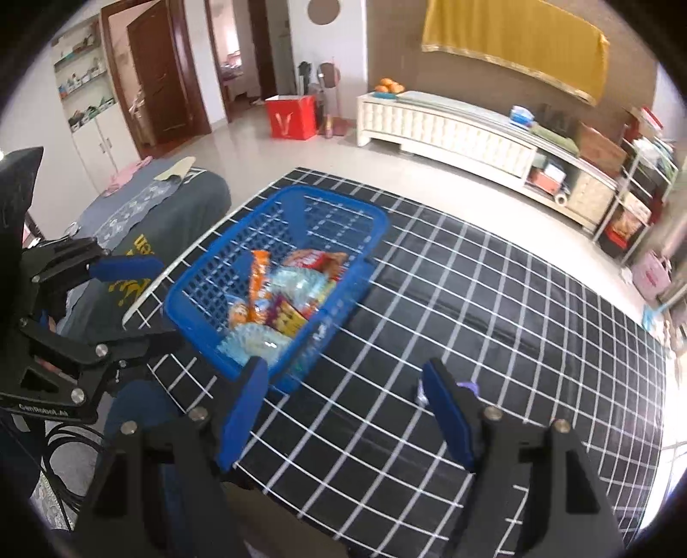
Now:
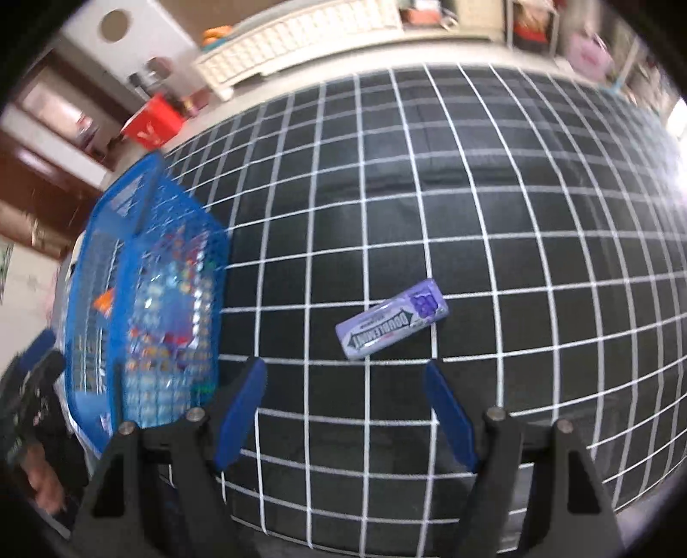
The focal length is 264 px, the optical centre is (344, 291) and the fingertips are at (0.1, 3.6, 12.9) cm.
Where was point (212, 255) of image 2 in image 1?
[348, 288]
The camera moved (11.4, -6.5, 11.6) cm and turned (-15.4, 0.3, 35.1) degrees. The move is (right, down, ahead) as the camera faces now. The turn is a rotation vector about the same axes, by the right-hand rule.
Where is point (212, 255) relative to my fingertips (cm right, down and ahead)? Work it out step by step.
Same point in image 1: (348, 288)
Lens distortion: too large to triangulate
Depth by eye ≈ 24.3 cm
Right of the camera ≈ -13.5 cm
Down from the camera ≈ -3.7 cm
From the fingertips = (right, down, depth) - fingertips = (-13.5, -3.7, 24.3) - (0.1, 3.6, 12.9) = (-13.6, -7.3, 11.4) cm
If I closed now, would that point be between the fingertips? no
